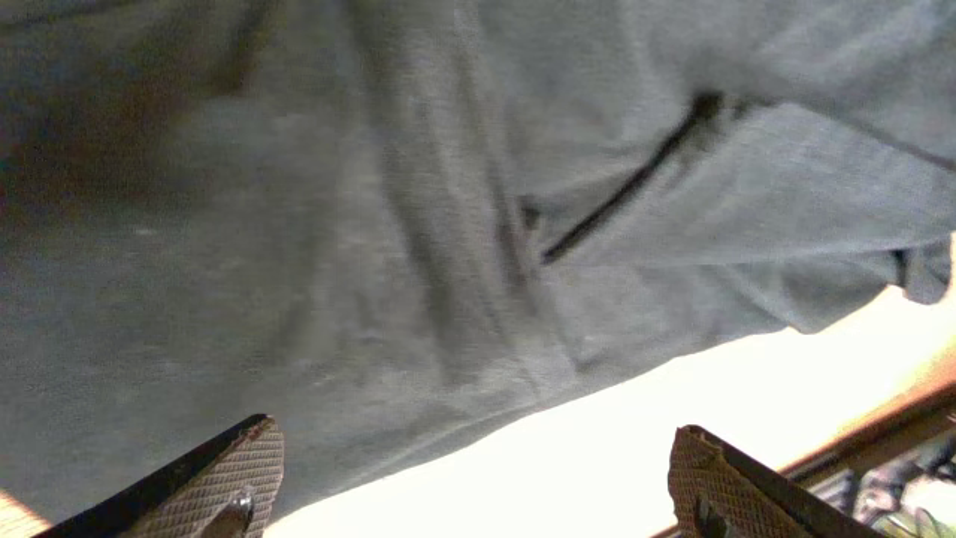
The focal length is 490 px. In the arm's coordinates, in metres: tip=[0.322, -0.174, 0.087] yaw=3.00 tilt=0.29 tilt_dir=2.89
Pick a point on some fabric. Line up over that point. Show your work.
Fabric: at (386, 217)
Where the gripper would land: (404, 249)
Offset right in the picture: about -0.005 m
Offset up in the picture: about 0.013 m
Picture right, in the arm's axes = (cos(yaw), sin(yaw)) = (cos(3.00), sin(3.00)) = (-0.990, 0.141)
Picture up, in the arm's axes = (-sin(yaw), cos(yaw)) = (-0.141, -0.990)
Move = offset right * picture right + offset up * picture up = -0.005 * (-0.990, 0.141) + 0.013 * (-0.141, -0.990) = (0.003, -0.014) m
Goal = tip + move = (0.322, -0.174) + (0.003, -0.014) = (0.325, -0.188) m
Distance to move = sqrt(0.003^2 + (-0.014)^2) = 0.014 m
Lined up before moving (within 0.02 m)? 0.014 < 0.02, so yes
